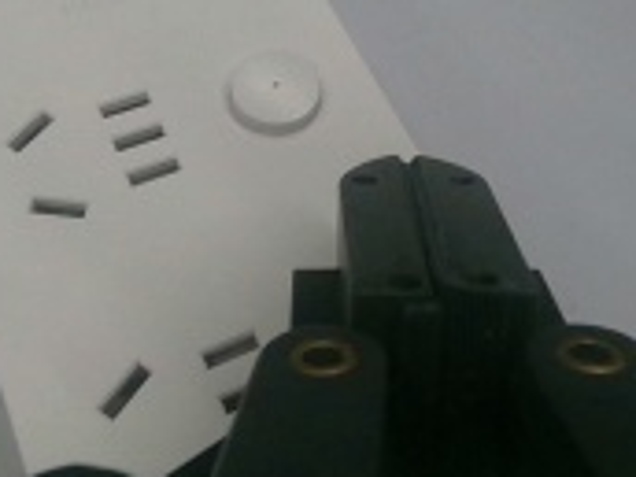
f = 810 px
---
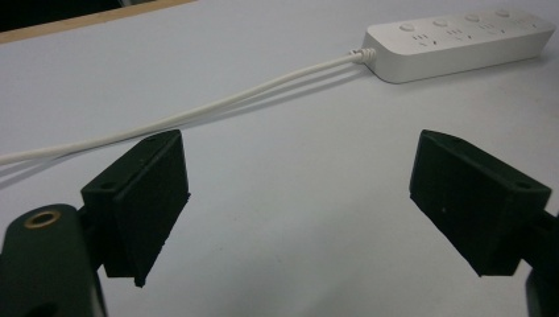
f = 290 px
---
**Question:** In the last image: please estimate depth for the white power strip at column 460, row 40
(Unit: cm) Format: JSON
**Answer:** {"result_cm": 28.4}

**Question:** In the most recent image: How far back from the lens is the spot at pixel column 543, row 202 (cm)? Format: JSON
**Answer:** {"result_cm": 6.8}

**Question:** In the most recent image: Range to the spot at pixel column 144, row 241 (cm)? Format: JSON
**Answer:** {"result_cm": 7.7}

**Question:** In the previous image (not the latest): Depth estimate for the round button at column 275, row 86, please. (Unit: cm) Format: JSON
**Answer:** {"result_cm": 12.4}

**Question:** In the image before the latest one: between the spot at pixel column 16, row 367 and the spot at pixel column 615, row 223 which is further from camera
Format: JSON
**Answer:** {"result": "spot at pixel column 615, row 223"}

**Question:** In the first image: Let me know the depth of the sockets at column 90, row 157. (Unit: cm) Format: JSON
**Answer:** {"result_cm": 11.7}

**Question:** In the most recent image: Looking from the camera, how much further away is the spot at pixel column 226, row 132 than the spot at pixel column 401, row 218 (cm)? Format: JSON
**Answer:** {"result_cm": 5.6}

